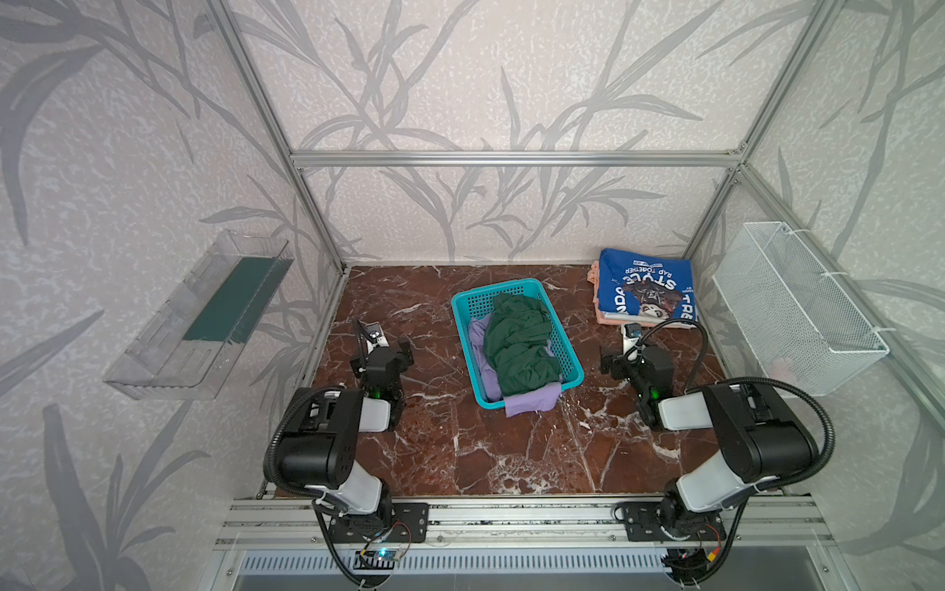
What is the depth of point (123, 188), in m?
0.555
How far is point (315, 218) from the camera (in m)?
1.090
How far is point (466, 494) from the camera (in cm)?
79.2
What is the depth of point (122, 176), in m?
0.552
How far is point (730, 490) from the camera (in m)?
0.546
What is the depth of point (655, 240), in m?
1.223
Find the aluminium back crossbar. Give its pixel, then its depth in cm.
(701, 159), 96.1 cm
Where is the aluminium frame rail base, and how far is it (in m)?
(293, 524), 0.759 m
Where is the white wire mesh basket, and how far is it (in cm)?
(803, 344), 78.3 cm
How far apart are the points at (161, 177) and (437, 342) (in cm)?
67.4
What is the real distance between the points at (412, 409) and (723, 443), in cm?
67.4
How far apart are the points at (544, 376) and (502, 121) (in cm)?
64.7
